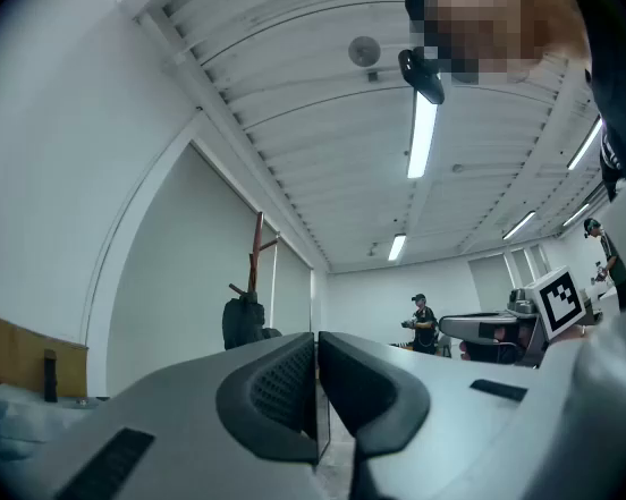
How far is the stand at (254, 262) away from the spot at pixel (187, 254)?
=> about 84 cm
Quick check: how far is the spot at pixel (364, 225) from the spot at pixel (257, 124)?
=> about 240 cm
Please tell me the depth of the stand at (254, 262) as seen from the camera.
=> about 70 cm
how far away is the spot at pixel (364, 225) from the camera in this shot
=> about 312 cm
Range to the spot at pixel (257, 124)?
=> about 144 cm
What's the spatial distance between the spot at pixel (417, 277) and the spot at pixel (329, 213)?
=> about 316 cm
